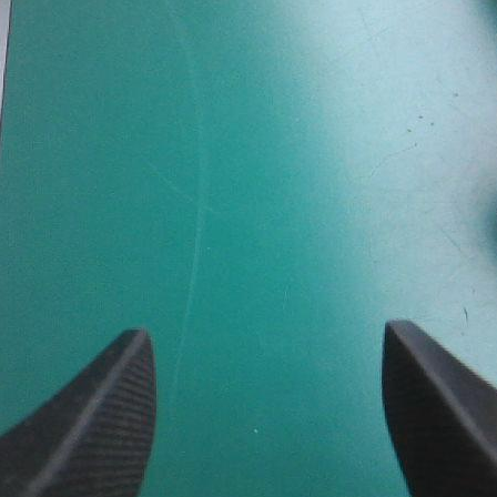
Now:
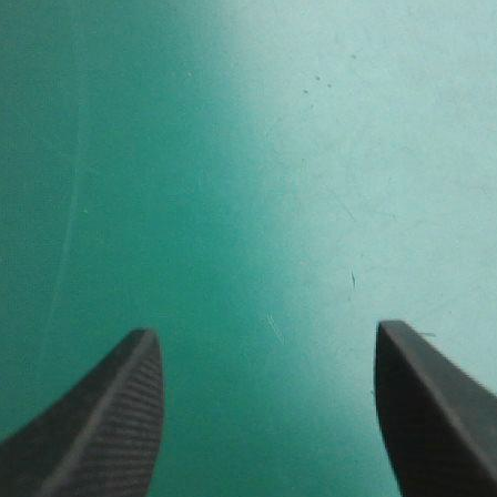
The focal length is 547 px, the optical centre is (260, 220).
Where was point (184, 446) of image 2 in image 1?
[306, 469]
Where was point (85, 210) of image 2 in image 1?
[207, 247]
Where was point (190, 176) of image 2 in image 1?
[300, 215]
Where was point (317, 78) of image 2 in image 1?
[420, 117]
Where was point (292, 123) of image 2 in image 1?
[396, 162]
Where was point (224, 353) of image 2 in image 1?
[340, 382]
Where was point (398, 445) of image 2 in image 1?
on the gripper
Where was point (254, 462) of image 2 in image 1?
[373, 488]
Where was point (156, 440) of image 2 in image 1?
on the gripper
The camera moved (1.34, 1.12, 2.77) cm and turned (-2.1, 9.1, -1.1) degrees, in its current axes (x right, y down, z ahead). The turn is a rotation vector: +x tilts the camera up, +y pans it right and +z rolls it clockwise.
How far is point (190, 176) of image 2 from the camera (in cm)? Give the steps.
In image 1: (300, 215)
Lens distortion: small
Corrected for the turn = (300, 215) rotated by (2.1, -9.1, 1.1) degrees = (213, 195)
Shift in x = 213 - 190 = 23 px
Pixels from centre = 213 - 260 = -47 px
Depth = (focal length * move right - pixels from centre * move ahead) / shift = (547 * 1.34 - (-47) * 2.77) / 23 = (732.98 - (-130.19)) / 23 = 863.17 / 23 = 37.5 cm
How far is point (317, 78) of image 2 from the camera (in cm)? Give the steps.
In image 1: (420, 117)
Lens distortion: small
Corrected for the turn = (420, 117) rotated by (2.1, -9.1, 1.1) degrees = (332, 102)
Shift in y = 102 - 78 = 24 px
Pixels from centre = 102 - 220 = -118 px
Depth = (focal length * move down - pixels from centre * move ahead) / shift = (547 * 1.12 - (-118) * 2.77) / 24 = (612.64 - (-326.86)) / 24 = 939.5 / 24 = 39.1 cm
